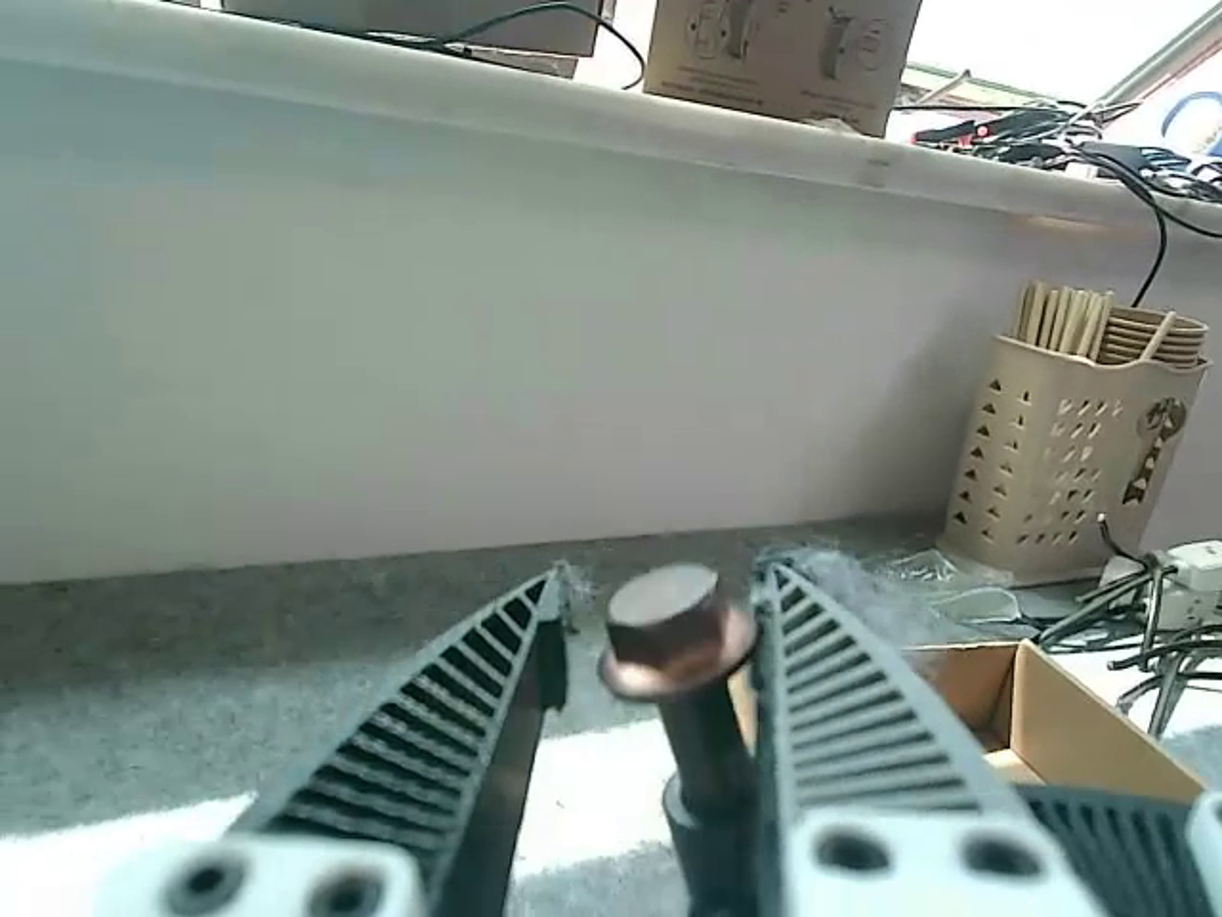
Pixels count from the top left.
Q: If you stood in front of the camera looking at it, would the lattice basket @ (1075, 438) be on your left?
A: yes
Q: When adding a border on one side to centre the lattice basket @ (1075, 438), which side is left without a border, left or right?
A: left
